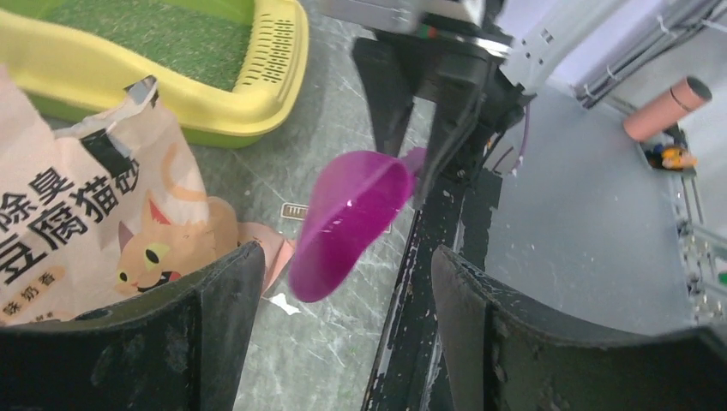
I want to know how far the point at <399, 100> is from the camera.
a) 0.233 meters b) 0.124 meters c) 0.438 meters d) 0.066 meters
a
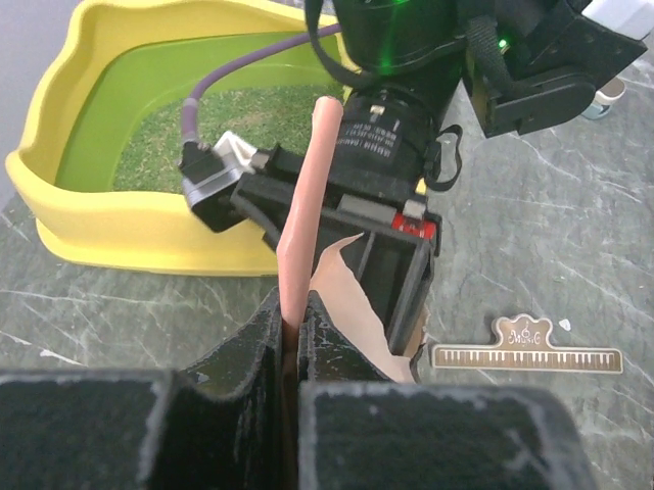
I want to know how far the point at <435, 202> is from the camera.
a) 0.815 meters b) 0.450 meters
b
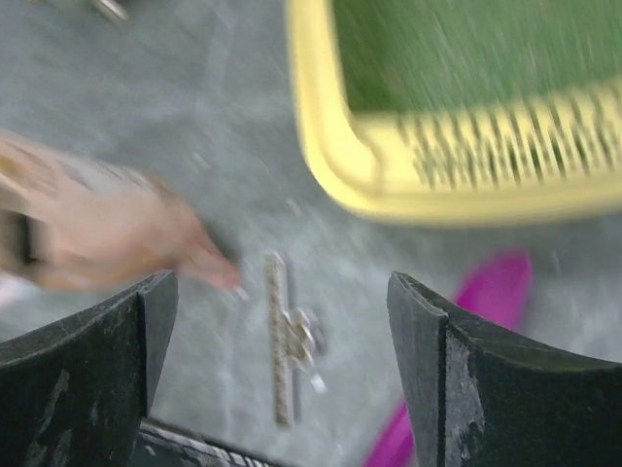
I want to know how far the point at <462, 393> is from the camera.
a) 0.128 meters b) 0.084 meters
b
